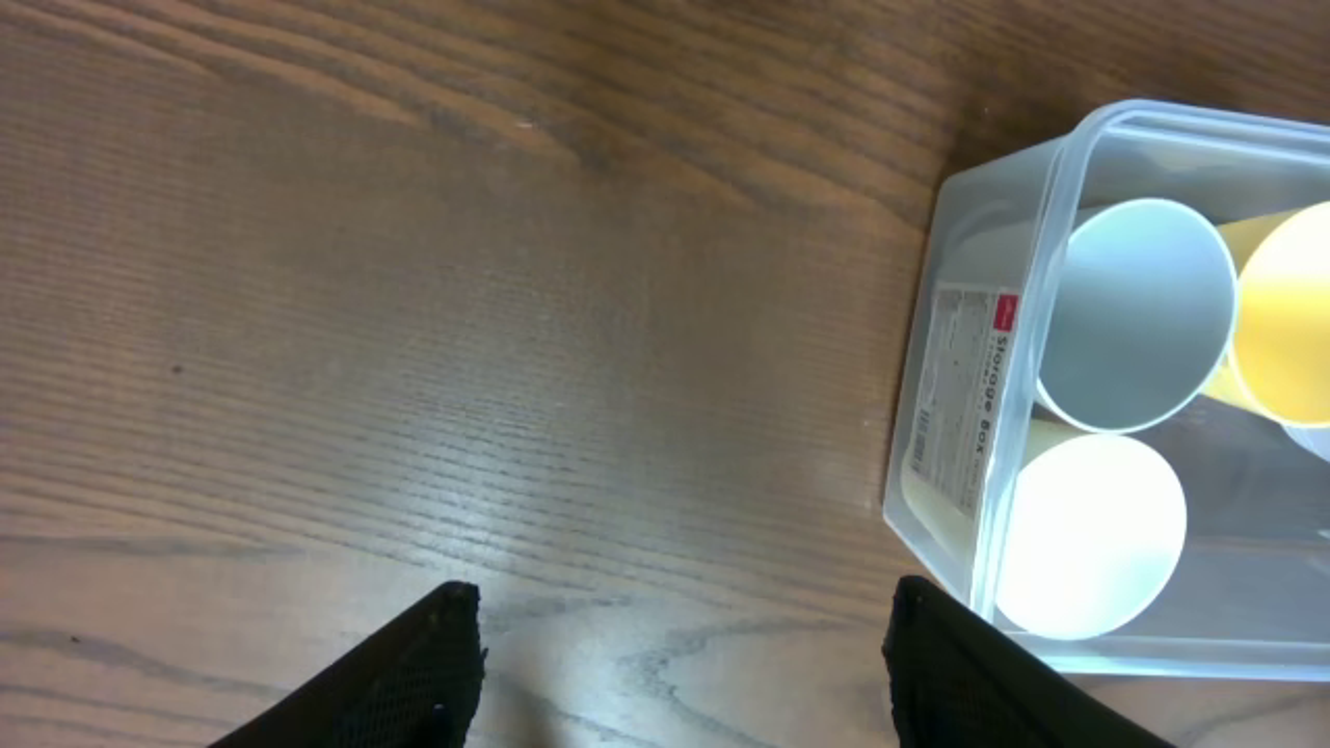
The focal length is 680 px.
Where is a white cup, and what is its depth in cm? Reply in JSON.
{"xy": [1096, 530], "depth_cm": 23.1}
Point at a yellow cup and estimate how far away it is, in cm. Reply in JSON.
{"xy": [1272, 381], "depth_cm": 23.4}
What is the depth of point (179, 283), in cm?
25.8
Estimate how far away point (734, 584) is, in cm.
31.3
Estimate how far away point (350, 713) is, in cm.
6.6
